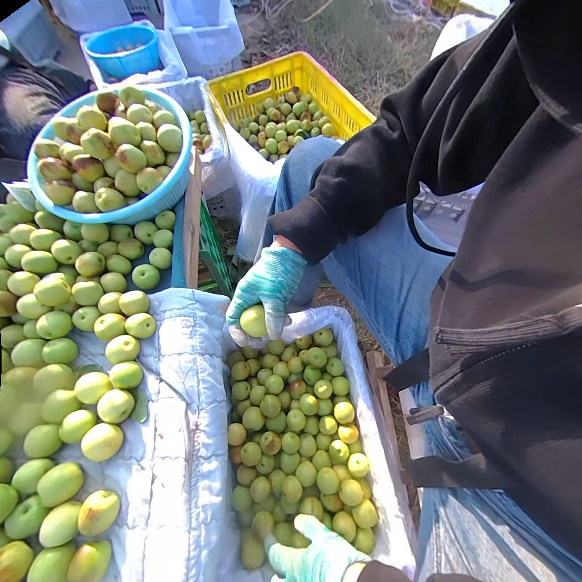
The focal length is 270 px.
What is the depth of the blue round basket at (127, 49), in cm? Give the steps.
Endpoints: (88, 56), (158, 37)
Real size ≈ 29.4 cm
Size in the image = √((158 - 88)² + (56 - 37)²) = 73 px
Depth = focal length · real size / size in the image = 270 · 29.4 / 73 = 108.7 cm
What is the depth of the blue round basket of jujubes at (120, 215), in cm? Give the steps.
Endpoints: (28, 158), (191, 158)
Real size ≈ 28.2 cm
Size in the image = 191 - 28 = 163 px
Depth = focal length · real size / size in the image = 270 · 28.2 / 163 = 46.7 cm
